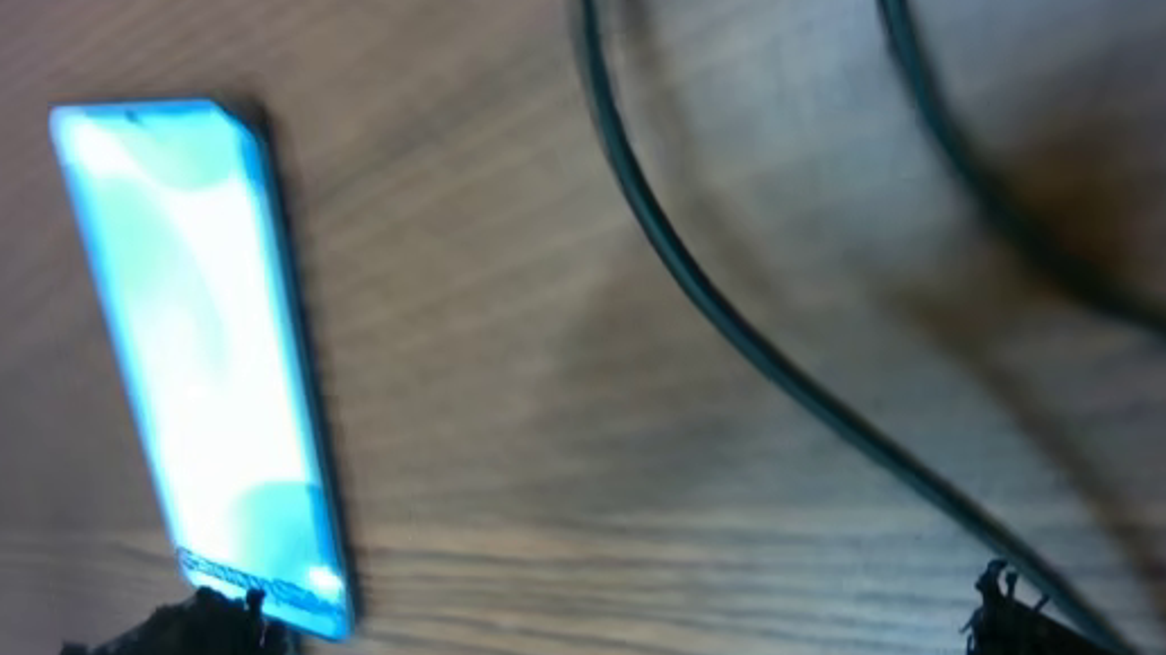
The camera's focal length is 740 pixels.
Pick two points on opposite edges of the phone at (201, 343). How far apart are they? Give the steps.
Physical span ≈ 14.6 cm
Edges: (153, 102), (250, 589)
Apparent span = √((250 - 153)² + (589 - 102)²) = 497 px
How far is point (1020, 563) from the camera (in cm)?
14.0
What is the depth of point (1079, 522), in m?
0.133
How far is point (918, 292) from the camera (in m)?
0.131
